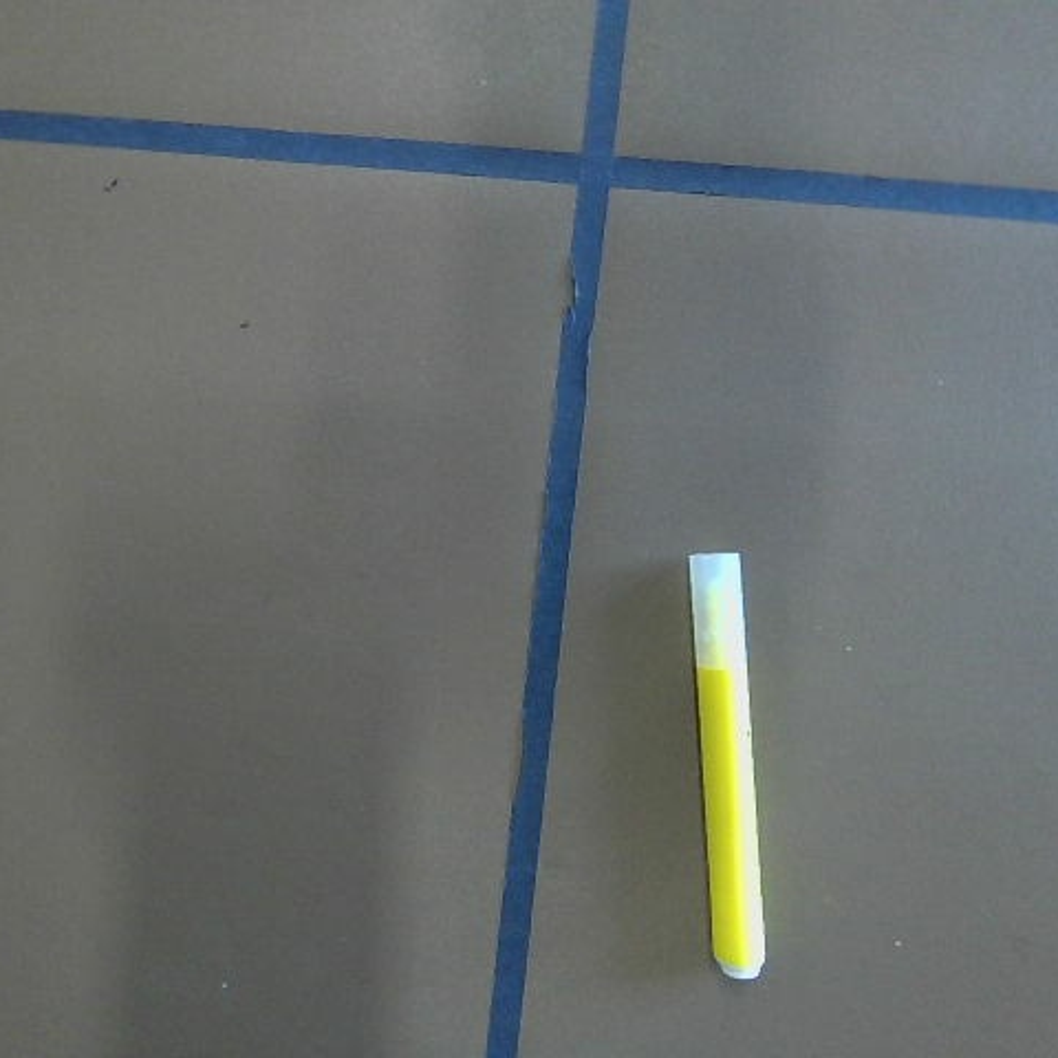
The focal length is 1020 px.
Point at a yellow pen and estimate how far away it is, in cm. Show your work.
Position in the image: (728, 761)
Endpoints: (714, 555), (740, 977)
Apparent size = √((740 - 714)² + (977 - 555)²) = 423 px
Actual size ≈ 13.4 cm
Distance = focal length · actual size / apparent size = 1020 · 13.4 / 423 = 32.3 cm
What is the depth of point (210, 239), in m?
0.339
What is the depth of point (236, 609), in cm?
33.8
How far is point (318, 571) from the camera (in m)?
0.337
